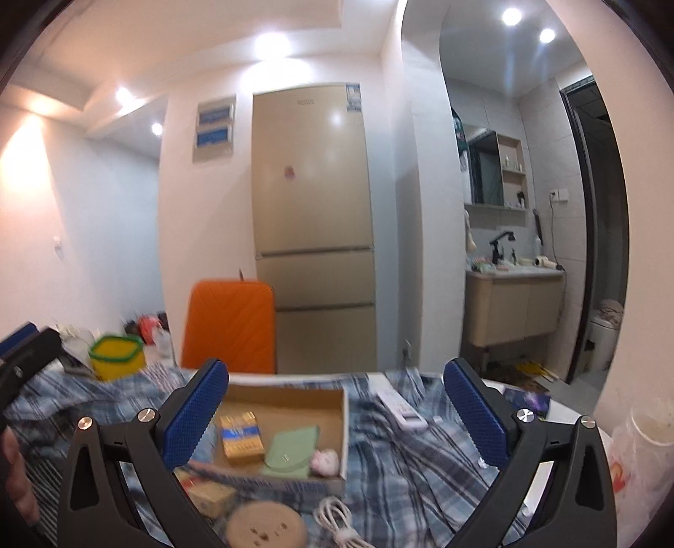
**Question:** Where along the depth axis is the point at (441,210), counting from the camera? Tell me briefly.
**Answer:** Measured from the camera, the point at (441,210) is 115.2 centimetres away.

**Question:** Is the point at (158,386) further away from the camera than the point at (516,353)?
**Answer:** no

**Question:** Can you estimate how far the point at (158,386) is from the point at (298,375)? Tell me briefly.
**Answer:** The distance from the point at (298,375) to the point at (158,386) is 84.0 centimetres.

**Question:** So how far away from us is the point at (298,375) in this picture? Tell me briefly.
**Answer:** Relative to the camera, the point at (298,375) sits at a depth of 118.3 centimetres.

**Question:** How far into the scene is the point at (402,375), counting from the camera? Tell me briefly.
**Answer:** The depth of the point at (402,375) is 47.2 centimetres.

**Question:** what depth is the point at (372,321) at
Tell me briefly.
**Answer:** Seen from the camera, the point at (372,321) lies at a depth of 114.9 centimetres.

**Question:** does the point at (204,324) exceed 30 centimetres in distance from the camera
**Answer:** yes

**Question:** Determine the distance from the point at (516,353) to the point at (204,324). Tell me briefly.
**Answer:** distance from the point at (516,353) to the point at (204,324) is roughly 222.8 centimetres

